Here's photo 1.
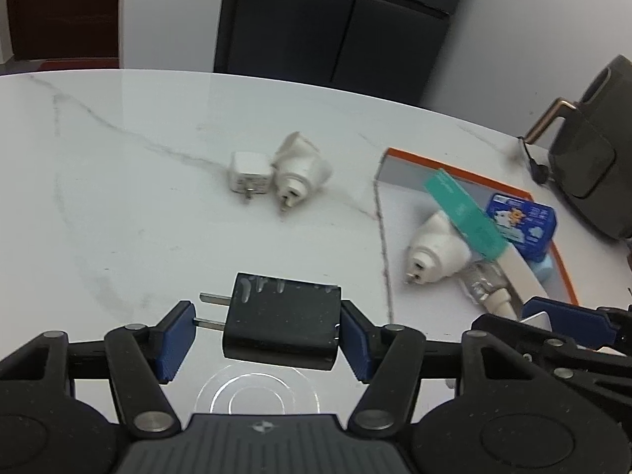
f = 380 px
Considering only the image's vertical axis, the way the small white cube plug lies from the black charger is up.
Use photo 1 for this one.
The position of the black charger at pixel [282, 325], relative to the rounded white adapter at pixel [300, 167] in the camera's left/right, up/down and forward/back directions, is 2.7 cm to the left, 9.3 cm down and 22.8 cm back.
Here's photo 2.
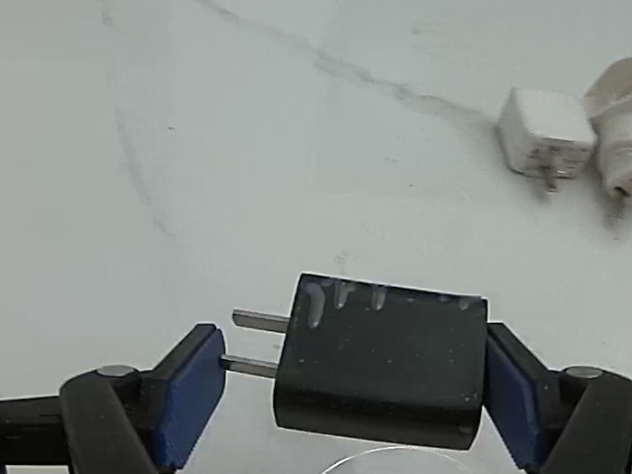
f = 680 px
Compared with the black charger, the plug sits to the right in the photo.
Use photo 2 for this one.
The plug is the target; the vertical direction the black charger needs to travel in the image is up.
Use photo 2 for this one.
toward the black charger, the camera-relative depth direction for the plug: closer
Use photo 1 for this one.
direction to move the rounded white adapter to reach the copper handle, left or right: right
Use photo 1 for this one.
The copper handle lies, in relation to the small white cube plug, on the right side of it in the image.
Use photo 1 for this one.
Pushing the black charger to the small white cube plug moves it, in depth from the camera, farther
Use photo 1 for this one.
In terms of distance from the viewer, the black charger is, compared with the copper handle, closer.
